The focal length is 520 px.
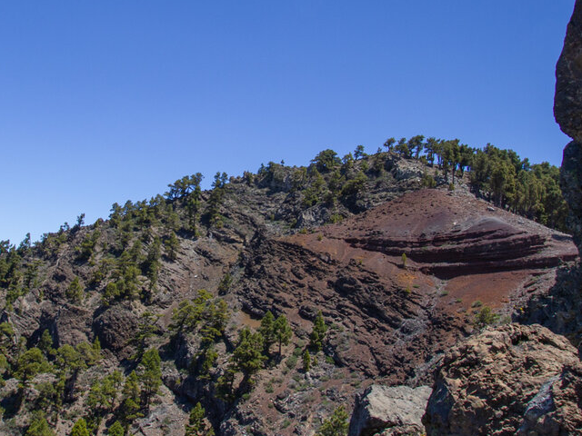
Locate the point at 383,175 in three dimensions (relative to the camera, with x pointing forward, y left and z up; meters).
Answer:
(70.47, -11.75, 5.42)

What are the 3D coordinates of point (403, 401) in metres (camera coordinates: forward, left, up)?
(10.58, -2.19, -3.69)

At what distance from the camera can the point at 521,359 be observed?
7.47 meters

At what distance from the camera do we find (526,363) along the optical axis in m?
7.38

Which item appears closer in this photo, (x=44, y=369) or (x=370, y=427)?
(x=370, y=427)

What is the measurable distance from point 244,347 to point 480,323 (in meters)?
16.8

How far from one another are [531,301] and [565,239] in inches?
944

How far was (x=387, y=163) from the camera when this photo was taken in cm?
7302

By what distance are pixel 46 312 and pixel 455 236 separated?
4065cm

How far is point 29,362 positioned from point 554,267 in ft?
142

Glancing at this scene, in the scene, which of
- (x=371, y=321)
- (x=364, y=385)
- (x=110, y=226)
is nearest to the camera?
(x=364, y=385)

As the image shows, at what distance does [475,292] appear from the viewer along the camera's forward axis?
4376cm

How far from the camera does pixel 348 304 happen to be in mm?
46788

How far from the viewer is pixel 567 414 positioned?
5.55 metres

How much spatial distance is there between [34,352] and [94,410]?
9053 mm

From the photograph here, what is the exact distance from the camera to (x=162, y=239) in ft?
201

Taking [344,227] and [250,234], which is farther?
[250,234]

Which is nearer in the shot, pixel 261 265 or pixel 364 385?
pixel 364 385

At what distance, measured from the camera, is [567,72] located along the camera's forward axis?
13255mm

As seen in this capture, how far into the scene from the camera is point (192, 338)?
43.7m

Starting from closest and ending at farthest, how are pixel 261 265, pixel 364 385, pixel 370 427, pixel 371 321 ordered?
pixel 370 427
pixel 364 385
pixel 371 321
pixel 261 265

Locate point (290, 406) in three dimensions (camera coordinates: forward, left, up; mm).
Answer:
(36152, 206, -13236)

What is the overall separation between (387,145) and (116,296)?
47.4 metres
